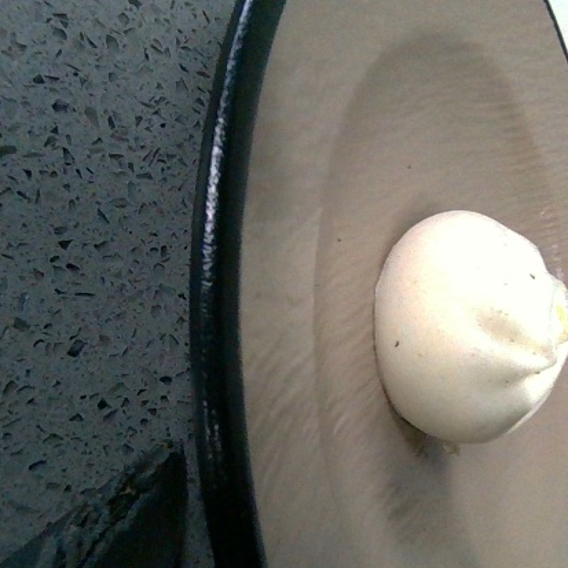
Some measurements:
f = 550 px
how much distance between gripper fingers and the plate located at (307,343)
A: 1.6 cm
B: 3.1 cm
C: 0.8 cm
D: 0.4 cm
B
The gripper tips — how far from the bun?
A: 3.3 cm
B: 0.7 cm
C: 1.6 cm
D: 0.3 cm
A
